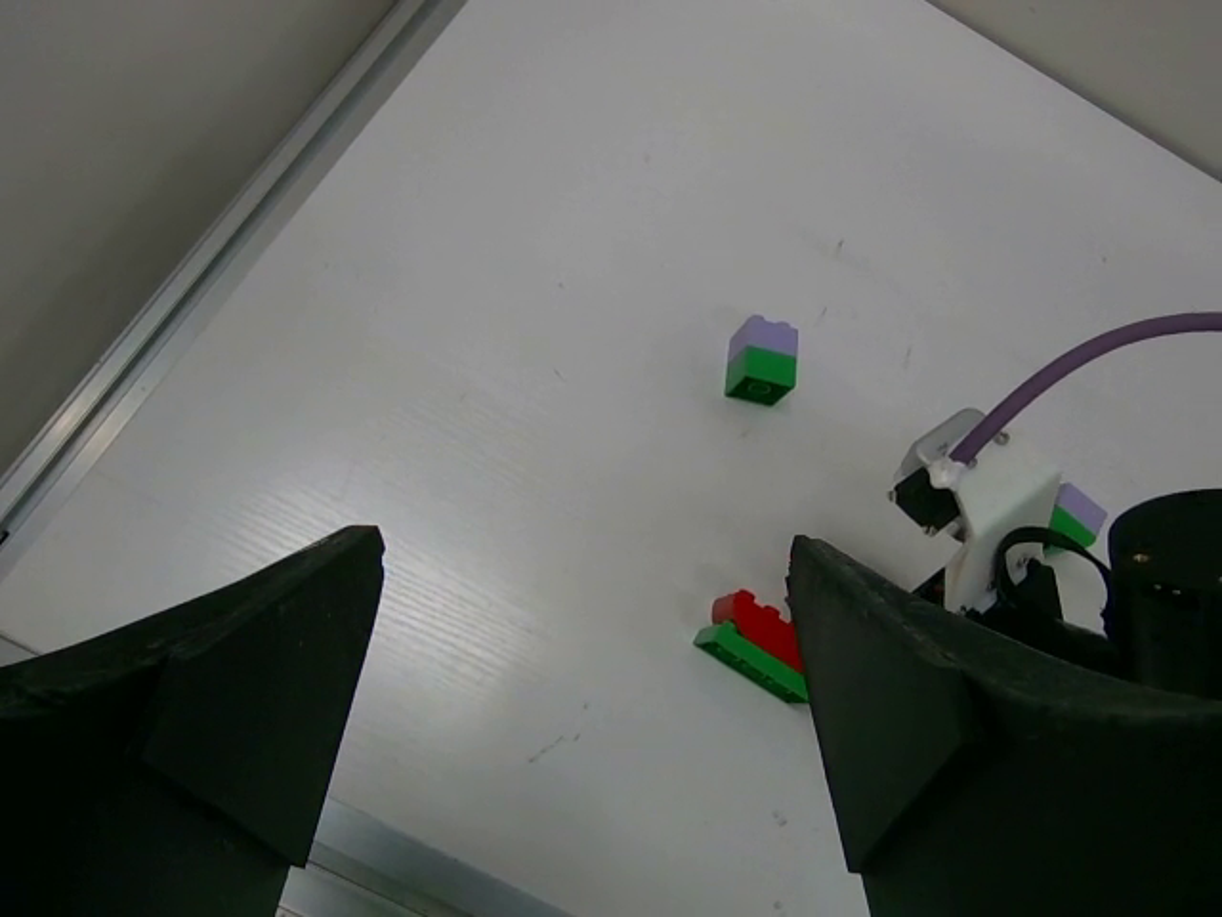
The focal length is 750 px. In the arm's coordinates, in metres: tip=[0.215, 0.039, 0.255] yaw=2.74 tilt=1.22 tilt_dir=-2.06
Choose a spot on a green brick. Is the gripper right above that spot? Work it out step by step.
Green brick: pixel (760, 377)
Where the gripper would land: (480, 650)
Gap right in the picture: about 0.145 m
Gap up in the picture: about 0.151 m
Picture right, in the arm's axes = (cos(yaw), sin(yaw)) = (cos(2.74), sin(2.74)) = (-0.920, 0.391)
Picture up, in the arm's axes = (-sin(yaw), cos(yaw)) = (-0.391, -0.920)
Move = gap right * picture right + gap up * picture up = 0.145 * (-0.920, 0.391) + 0.151 * (-0.391, -0.920) = (-0.192, -0.082) m
New position = tip + move = (0.215, 0.039) + (-0.192, -0.082) = (0.023, -0.043) m
Distance to move = sqrt((-0.192)^2 + (-0.082)^2) = 0.209 m
Lined up (within 0.02 m)? 0.209 >= 0.02, so no
